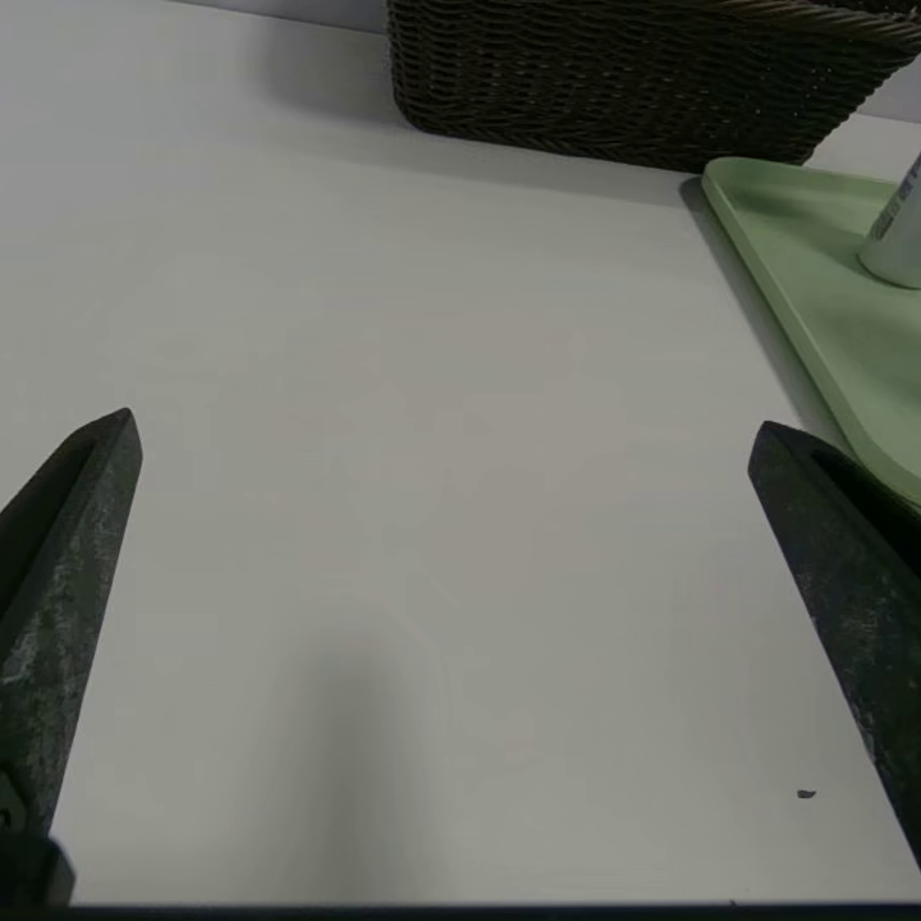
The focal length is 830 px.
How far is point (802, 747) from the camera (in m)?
0.207
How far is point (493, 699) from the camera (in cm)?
20.5
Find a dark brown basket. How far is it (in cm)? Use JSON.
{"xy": [668, 85], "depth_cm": 41.8}
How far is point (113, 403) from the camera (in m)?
0.262
